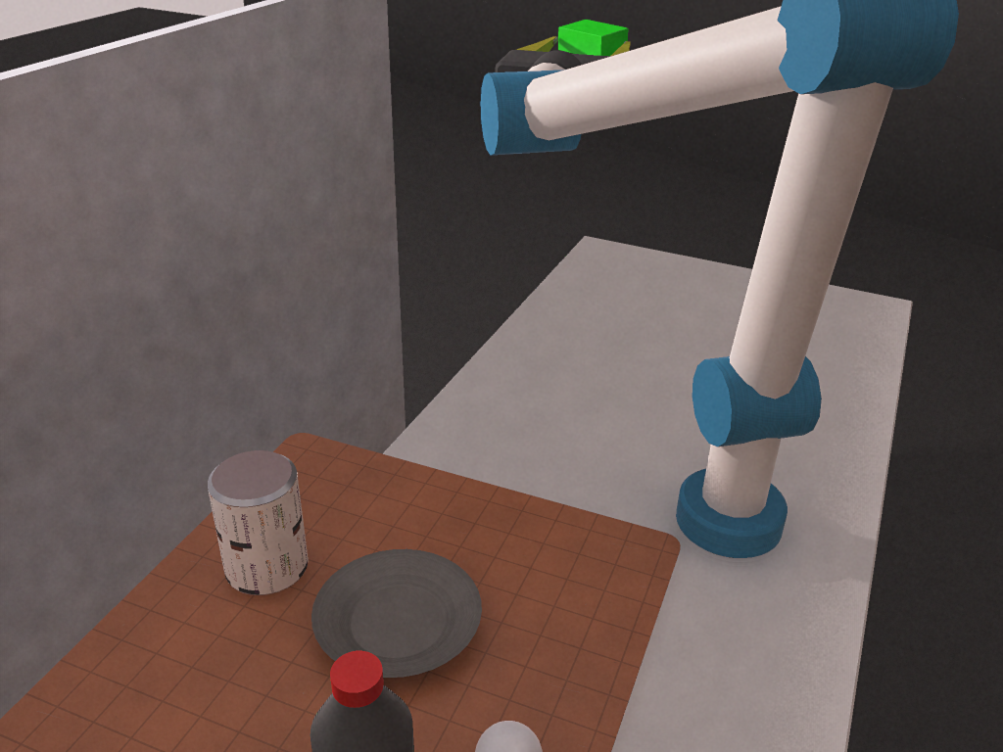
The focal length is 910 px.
(1) closer one? the plate at x=398, y=610 / the box at x=592, y=37
Solution: the plate
(2) checking depth order, the can at x=259, y=522 or the surface at x=876, y=625 nearer the camera?
Solution: the can at x=259, y=522
(3) Estimate the extra distance from the camera to the surface at x=989, y=283 compared with the surface at x=312, y=501.
Solution: about 191.3 cm
